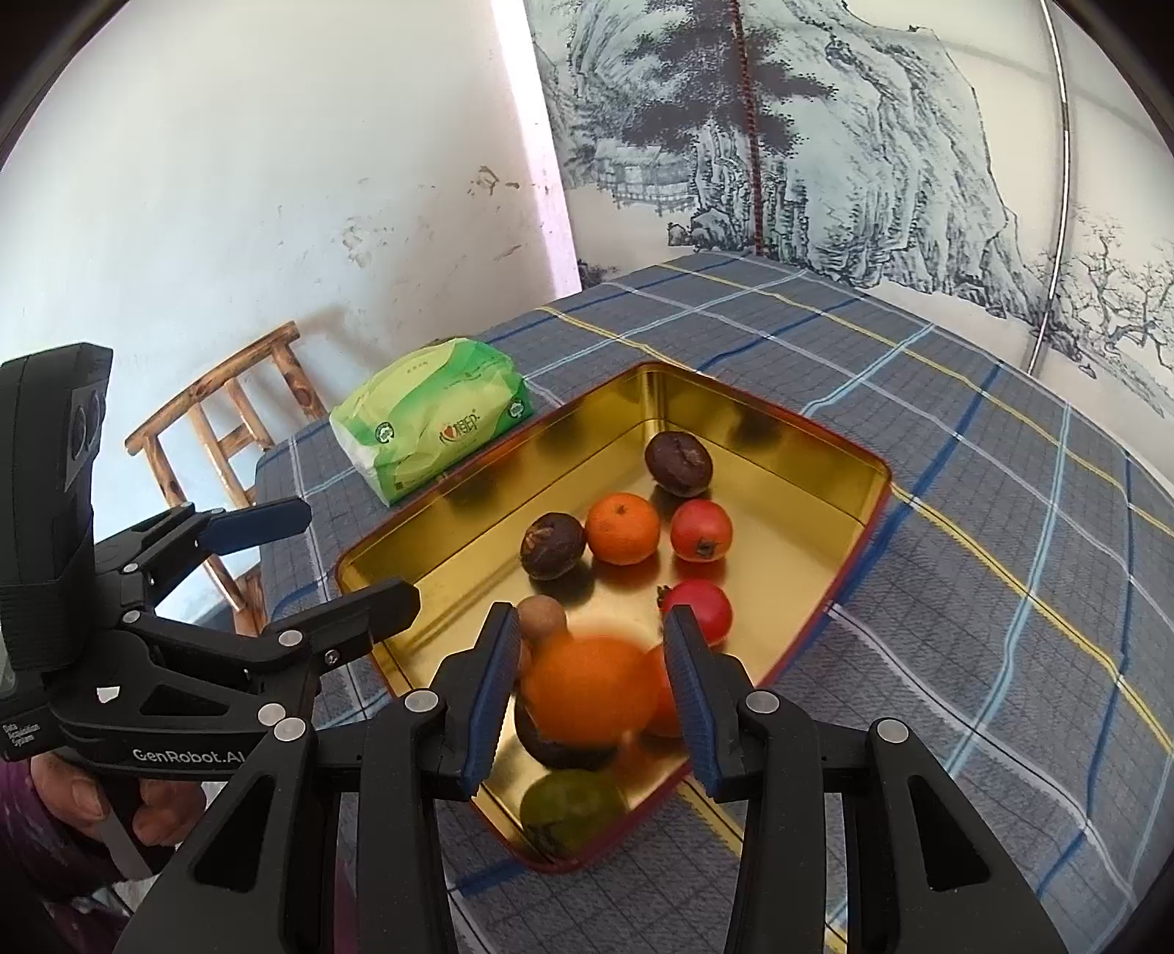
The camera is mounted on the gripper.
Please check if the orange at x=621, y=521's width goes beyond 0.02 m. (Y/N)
Y
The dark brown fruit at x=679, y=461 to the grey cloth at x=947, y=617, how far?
It's about 0.174 m.
